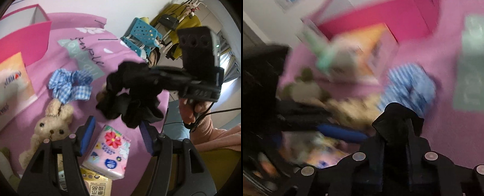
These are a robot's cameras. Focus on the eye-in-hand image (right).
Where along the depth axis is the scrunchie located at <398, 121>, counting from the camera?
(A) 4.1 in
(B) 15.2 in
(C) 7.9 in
A
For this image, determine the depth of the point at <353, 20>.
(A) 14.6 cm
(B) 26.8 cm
B
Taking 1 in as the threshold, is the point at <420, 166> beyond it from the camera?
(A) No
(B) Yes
B
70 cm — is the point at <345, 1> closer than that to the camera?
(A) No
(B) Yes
B
